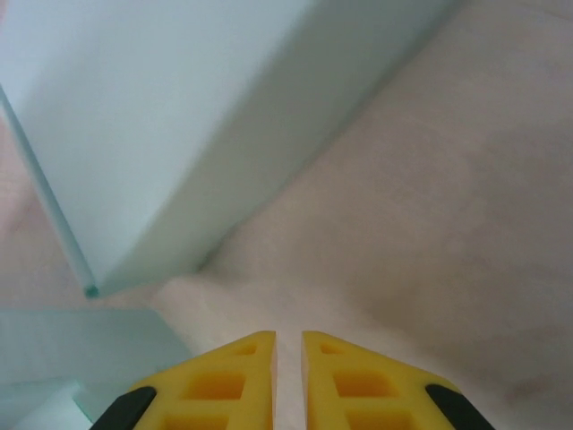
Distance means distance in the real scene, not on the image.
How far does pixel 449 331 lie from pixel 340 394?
0.037 meters

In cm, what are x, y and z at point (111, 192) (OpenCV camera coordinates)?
(-4.8, -0.7, 9.9)

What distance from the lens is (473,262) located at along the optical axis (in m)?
0.086

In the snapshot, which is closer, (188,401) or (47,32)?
(188,401)

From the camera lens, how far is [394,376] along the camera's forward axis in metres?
0.066

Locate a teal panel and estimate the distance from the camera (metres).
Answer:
(161, 116), 0.084 metres

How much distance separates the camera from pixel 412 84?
0.294 ft

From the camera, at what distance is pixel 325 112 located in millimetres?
93

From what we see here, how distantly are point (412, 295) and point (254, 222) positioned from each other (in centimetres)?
5.6

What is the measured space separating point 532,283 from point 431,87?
52 mm

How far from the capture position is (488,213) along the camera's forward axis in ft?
0.272

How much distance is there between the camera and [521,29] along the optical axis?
0.251 feet

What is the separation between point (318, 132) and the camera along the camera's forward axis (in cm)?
9.9

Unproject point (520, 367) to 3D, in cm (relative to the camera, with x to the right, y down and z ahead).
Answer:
(5.6, 3.6, 8.2)

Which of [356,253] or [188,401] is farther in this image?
[356,253]

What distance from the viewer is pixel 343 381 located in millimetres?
71

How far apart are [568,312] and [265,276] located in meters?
0.082

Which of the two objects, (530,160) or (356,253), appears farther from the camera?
(356,253)
